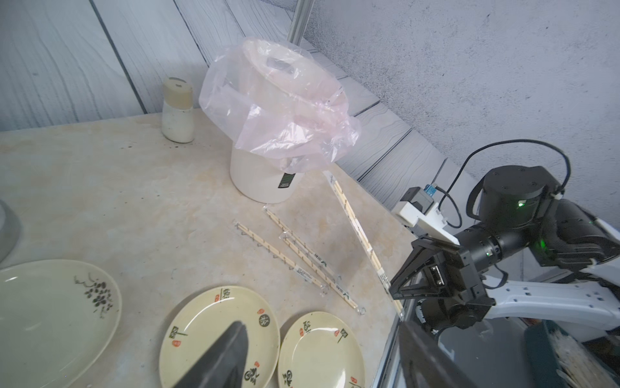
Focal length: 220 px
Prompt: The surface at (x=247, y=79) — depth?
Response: The surface at (x=247, y=79) sits about 12.5 inches away.

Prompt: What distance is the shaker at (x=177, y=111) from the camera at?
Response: It's roughly 17.1 inches from the lens.

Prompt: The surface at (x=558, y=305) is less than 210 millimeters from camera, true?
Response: No.

